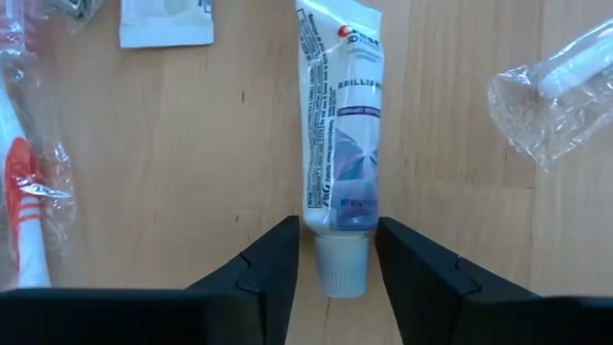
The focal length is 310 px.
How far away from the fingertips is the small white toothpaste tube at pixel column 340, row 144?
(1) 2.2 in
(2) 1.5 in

(2) 1.5 in

